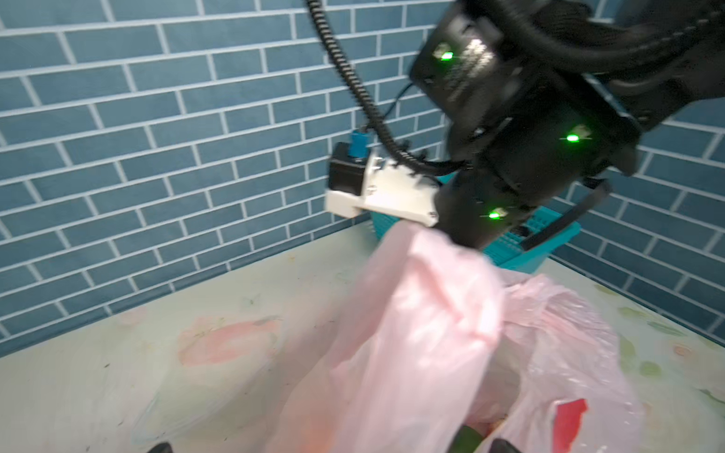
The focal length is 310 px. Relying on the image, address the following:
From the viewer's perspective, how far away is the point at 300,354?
0.486m

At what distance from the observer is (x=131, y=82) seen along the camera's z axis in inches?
18.75

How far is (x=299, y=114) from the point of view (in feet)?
2.161

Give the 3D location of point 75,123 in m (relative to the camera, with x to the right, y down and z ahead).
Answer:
(-0.432, -0.144, 0.451)

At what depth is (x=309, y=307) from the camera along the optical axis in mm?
574

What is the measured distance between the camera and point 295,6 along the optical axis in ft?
1.904

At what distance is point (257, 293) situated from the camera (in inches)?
23.64

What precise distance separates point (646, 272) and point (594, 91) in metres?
0.634

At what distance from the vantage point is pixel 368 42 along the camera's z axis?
2.254 ft

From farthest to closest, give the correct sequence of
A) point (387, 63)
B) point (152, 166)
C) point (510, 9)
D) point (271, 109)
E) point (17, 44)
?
1. point (387, 63)
2. point (271, 109)
3. point (152, 166)
4. point (17, 44)
5. point (510, 9)

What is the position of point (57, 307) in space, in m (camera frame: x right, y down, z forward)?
(-0.569, 0.138, 0.513)

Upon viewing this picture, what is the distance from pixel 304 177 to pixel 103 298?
468 mm

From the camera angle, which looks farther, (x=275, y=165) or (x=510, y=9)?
(x=275, y=165)

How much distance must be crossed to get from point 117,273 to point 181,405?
11.99 inches

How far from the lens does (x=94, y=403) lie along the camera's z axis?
400 mm

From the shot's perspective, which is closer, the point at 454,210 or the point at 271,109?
the point at 454,210

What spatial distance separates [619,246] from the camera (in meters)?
0.676

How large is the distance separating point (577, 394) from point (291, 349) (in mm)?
380

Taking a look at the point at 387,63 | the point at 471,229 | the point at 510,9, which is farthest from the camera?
the point at 387,63

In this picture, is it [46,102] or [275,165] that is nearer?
[46,102]

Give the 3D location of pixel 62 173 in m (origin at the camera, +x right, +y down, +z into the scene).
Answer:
(-0.471, -0.079, 0.458)

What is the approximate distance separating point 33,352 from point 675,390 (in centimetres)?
101.1

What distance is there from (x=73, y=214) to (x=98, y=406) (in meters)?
0.295
